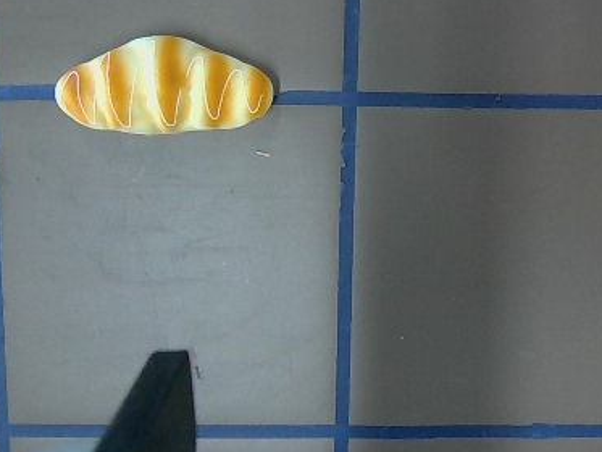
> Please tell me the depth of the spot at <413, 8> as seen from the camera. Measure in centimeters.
47.1 cm.
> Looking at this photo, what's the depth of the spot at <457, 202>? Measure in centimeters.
49.7 cm.
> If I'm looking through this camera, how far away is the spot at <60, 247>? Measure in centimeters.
51.8 cm.
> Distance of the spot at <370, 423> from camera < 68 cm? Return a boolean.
True
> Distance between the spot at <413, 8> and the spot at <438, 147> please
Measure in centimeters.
9.1 cm.
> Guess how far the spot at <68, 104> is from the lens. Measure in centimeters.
47.6 cm.
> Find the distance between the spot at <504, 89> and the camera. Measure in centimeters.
47.9 cm.
